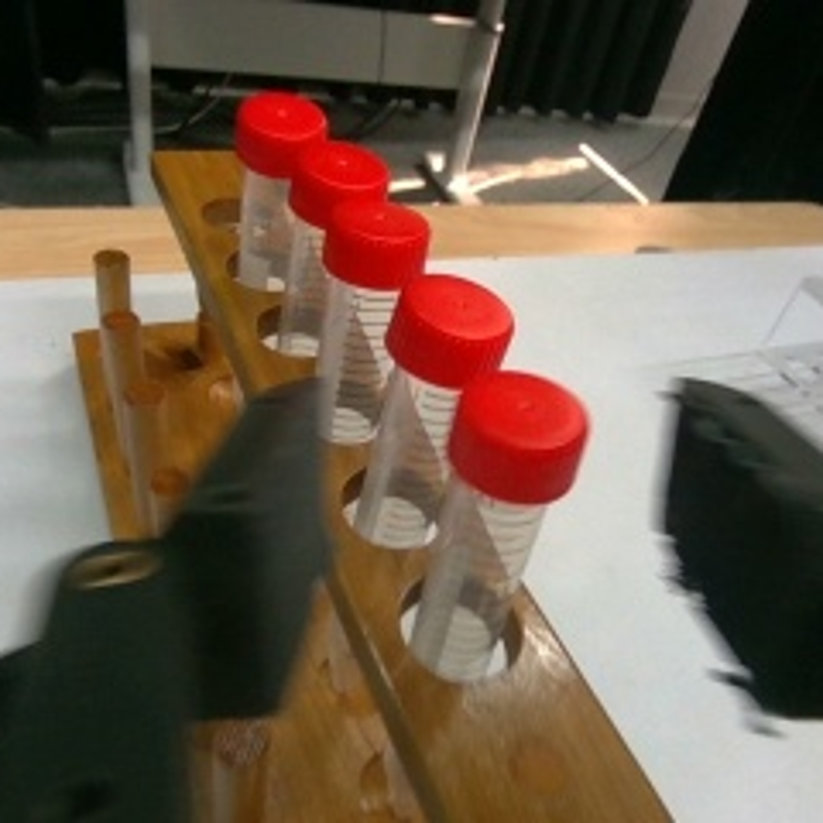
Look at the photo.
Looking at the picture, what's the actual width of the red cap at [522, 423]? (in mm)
About 18 mm.

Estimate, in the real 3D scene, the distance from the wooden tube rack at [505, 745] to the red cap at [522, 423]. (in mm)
About 55 mm.

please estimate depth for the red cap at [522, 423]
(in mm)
About 108 mm.

